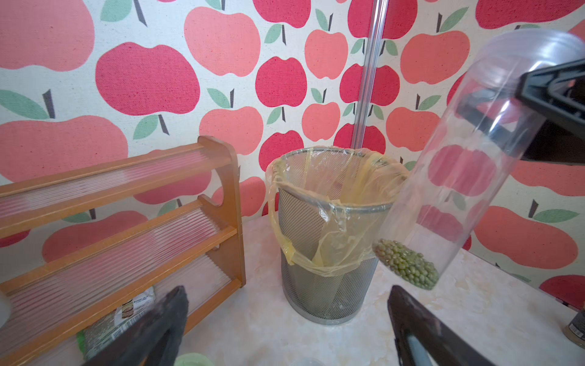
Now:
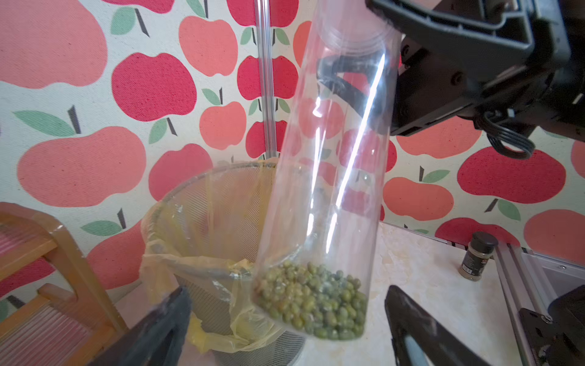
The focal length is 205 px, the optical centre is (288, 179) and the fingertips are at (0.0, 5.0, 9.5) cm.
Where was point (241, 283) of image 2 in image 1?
[334, 212]
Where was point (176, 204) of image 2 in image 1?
[287, 164]
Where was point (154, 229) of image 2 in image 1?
[277, 171]
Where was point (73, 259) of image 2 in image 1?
[235, 175]
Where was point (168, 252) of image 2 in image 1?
[286, 182]
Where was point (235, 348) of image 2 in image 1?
[312, 267]
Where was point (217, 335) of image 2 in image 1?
[301, 254]
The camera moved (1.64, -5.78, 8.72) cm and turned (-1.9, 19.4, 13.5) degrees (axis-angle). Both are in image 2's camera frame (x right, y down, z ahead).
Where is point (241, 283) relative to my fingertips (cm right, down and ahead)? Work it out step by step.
Same point in image 1: (334, 212)
Lens distortion: small
With the camera's turn undone = (334, 212) rotated by (1.9, -19.4, -13.5) degrees = (270, 201)
Parallax in y = 201 - 283 = -82 px
Pixels from centre = 201 - 179 = 22 px
Depth = (focal length × move down - pixels from centre × move ahead) / parallax = (205 × (-5.78) - 22 × 8.72) / (-82) = (-1184.9 - 191.84) / (-82) = -1376.74 / (-82) = 16.8 cm
Right of the camera ≈ -3.8 cm
Down from the camera ≈ 8.0 cm
Offset = (right, down, depth) - fingertips = (-3.8, 8.0, 16.8) - (0.0, 5.0, 9.5) = (-3.8, 3.0, 7.3) cm
Would closing now pinch that exact spot? no
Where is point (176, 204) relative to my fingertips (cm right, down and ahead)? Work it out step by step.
Same point in image 1: (287, 164)
Lens distortion: small, but non-square pixels can throw off triangulation
Depth ≈ 29.9 cm
Right of the camera ≈ -16.4 cm
Down from the camera ≈ 3.5 cm
Offset = (right, down, depth) - fingertips = (-16.4, 3.5, 29.9) - (0.0, 5.0, 9.5) = (-16.4, -1.5, 20.4) cm
Would closing now pinch that exact spot? no
